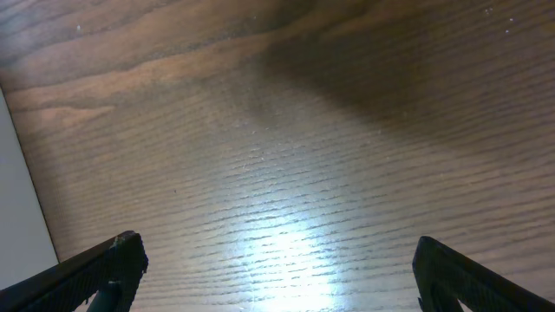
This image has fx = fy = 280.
Estimate the camera's range to pixel column 46, row 107. Answer in cm. Format: JSON
Answer: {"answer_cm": 19.3}
Which is closest to the camera between pixel column 444, row 164 and pixel column 166, row 217? Format: JSON
Answer: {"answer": "pixel column 444, row 164"}
For this image, determine the depth of pixel column 54, row 256. Answer in cm. Format: JSON
Answer: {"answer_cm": 20.5}
From the viewpoint of this shot, is pixel column 109, row 17 under 30 cm away? Format: JSON
Answer: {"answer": true}
Who's closer to the camera, pixel column 509, row 101 or pixel column 243, row 223? Format: JSON
Answer: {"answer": "pixel column 509, row 101"}
